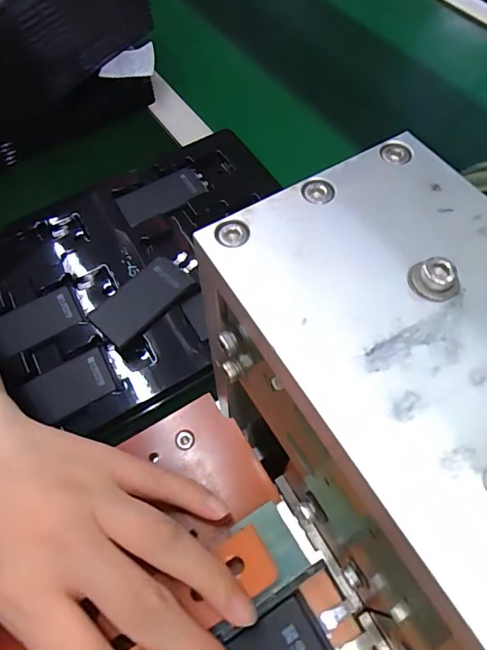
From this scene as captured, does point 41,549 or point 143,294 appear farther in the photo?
point 143,294

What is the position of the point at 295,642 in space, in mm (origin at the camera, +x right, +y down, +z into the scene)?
(20, 126, 197)

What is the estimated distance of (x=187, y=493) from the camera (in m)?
0.211

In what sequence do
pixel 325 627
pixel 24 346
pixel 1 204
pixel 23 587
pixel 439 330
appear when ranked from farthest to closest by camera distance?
pixel 1 204 > pixel 24 346 > pixel 325 627 > pixel 23 587 > pixel 439 330

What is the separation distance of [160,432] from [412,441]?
6.30 inches

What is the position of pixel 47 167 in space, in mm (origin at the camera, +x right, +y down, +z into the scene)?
(-207, -166, 466)

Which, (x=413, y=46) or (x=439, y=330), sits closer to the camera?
(x=439, y=330)

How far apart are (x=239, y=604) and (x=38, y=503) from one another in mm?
87

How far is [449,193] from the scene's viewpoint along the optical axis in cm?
13.7

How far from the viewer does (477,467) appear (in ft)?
0.334

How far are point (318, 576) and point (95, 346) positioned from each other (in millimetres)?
243

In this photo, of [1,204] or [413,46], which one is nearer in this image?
[1,204]

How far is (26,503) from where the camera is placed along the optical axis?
0.602 feet

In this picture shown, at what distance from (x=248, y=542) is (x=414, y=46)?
3.251ft

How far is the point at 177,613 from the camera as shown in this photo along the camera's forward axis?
6.98 inches

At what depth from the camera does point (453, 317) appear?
118 mm

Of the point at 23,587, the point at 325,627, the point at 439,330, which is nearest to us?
the point at 439,330

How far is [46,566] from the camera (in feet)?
0.575

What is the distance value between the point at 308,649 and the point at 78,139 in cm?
50.4

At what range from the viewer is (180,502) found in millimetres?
209

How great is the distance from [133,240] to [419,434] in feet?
1.189

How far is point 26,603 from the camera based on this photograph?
17.1 cm

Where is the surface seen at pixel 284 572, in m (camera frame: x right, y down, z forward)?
(0.017, 0.103, 0.205)
